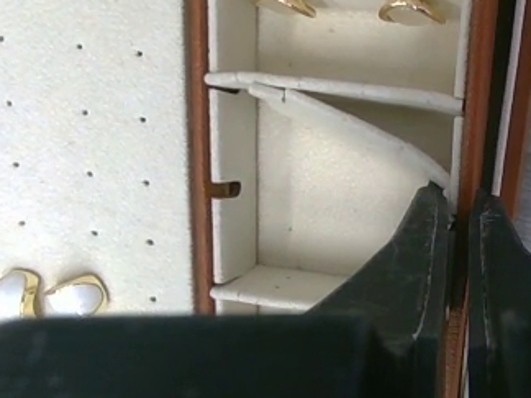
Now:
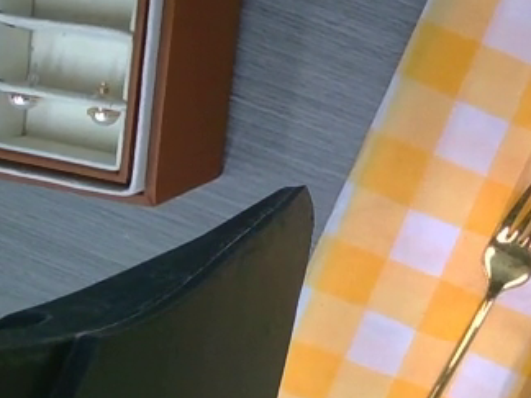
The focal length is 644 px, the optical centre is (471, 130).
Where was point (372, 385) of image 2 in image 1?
out of view
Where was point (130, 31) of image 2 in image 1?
hidden
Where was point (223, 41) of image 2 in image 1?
hidden
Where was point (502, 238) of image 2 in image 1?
out of view
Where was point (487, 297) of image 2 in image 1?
out of view
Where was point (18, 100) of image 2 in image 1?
hidden
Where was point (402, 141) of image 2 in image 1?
out of view
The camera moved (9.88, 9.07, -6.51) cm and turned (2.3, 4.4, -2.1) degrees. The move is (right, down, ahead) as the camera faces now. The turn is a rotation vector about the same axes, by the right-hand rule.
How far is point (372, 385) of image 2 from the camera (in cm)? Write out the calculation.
In image 1: out of view, so can't triangulate
Estimated depth ≈ 29.6 cm
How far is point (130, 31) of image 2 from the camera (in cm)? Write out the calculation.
In image 1: hidden, so can't triangulate
Estimated depth ≈ 22.9 cm
